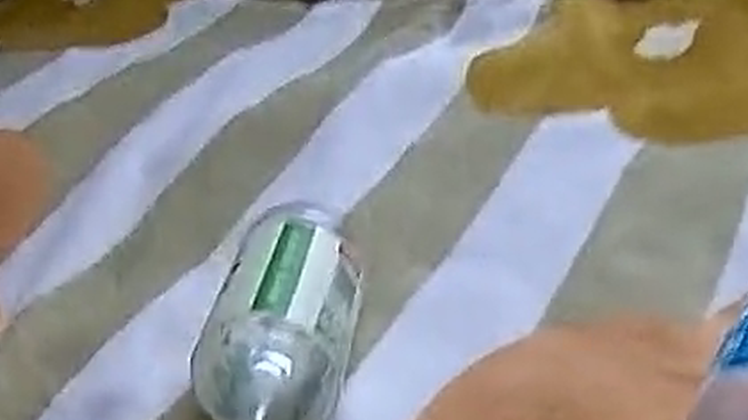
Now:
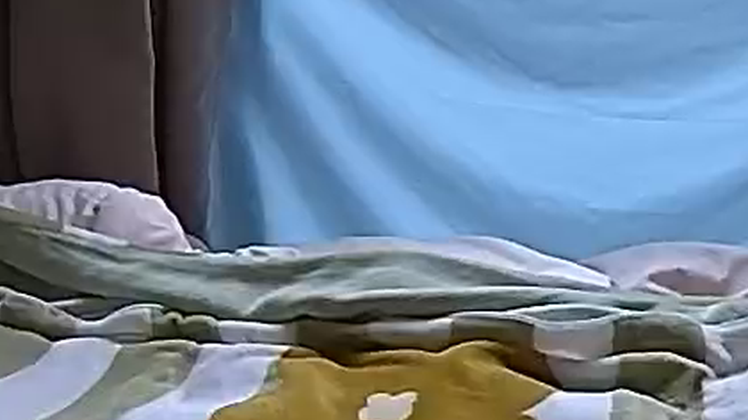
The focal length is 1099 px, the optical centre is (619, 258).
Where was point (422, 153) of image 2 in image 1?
out of view
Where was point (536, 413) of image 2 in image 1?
out of view
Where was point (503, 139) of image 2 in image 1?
out of view
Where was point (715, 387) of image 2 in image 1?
out of view
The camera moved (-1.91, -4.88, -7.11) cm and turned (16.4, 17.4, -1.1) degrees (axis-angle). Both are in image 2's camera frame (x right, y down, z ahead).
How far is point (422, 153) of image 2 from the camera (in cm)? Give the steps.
Match in image 1: out of view, so can't triangulate
Estimated depth ~ 135.5 cm
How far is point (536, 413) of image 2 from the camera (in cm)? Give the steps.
Match in image 1: out of view, so can't triangulate
Estimated depth ~ 77.6 cm
